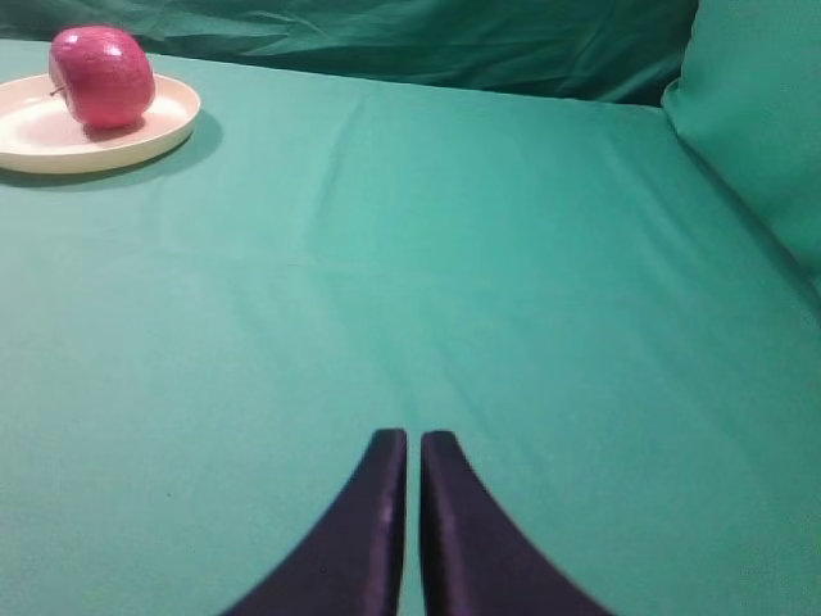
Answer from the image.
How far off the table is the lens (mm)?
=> 230 millimeters
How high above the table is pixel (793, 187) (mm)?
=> 45 millimeters
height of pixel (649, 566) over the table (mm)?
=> 0 millimeters
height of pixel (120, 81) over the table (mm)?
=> 52 millimeters
